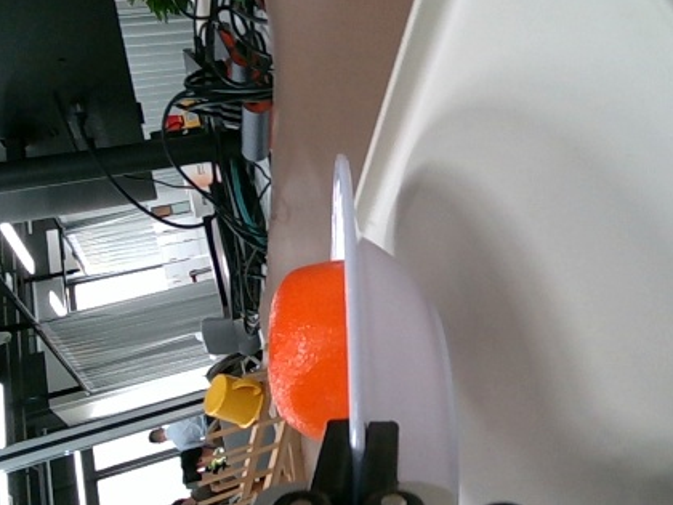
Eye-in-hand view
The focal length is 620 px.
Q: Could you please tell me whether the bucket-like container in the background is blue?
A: No, it's yellow.
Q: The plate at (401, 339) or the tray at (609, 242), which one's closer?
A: The tray.
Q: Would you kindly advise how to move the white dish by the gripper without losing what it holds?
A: Move it slowly and keep it level so its contents don't roll out.
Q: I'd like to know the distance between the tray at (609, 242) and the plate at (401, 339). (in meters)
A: 0.065 m.
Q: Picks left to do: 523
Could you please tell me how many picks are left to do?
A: 523 picks
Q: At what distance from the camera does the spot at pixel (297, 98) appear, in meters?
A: 0.495 m.
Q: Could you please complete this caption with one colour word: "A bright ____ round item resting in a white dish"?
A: Orange
